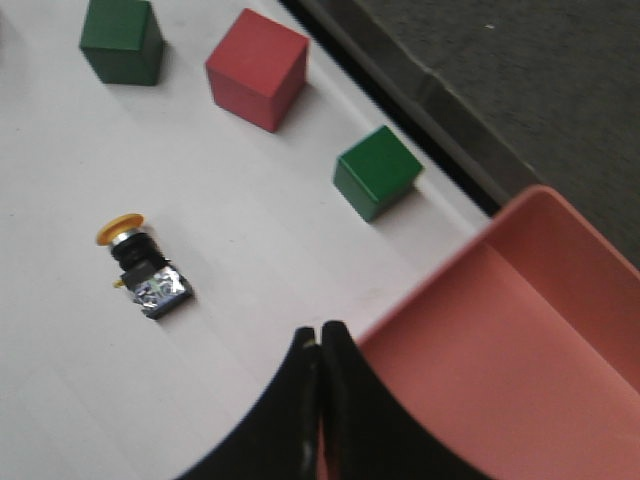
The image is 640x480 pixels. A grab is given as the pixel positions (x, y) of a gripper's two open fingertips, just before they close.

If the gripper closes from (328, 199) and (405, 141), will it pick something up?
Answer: No

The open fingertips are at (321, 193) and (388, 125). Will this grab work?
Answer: No

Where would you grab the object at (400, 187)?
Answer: [[350, 137], [398, 223]]

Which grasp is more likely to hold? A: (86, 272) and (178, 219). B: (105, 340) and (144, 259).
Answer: A

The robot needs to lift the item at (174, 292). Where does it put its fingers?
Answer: [[116, 289], [180, 247]]

